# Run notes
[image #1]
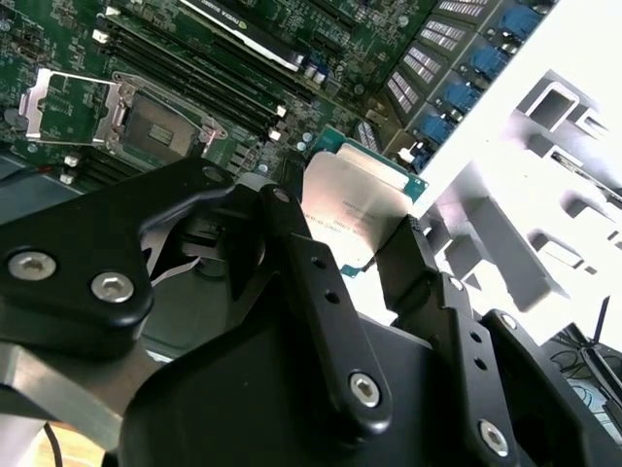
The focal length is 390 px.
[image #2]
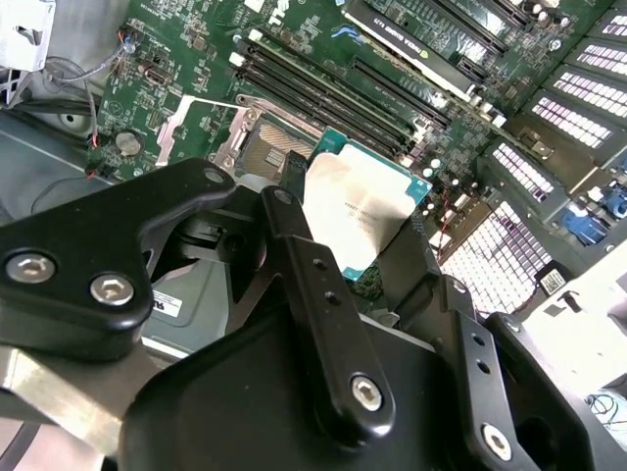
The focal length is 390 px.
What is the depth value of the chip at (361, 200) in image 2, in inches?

5.7

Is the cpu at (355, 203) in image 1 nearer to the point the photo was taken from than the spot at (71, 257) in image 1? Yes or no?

no

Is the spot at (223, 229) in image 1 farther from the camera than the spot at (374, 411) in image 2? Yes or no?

yes

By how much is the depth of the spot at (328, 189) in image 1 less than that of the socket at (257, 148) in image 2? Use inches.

6.9

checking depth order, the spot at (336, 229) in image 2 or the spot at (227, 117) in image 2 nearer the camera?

spot at (336, 229) in image 2

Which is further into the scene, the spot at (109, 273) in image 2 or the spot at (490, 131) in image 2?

spot at (490, 131) in image 2

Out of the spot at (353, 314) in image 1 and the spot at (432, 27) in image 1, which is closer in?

spot at (353, 314) in image 1

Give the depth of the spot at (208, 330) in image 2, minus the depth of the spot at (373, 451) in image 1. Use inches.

8.3

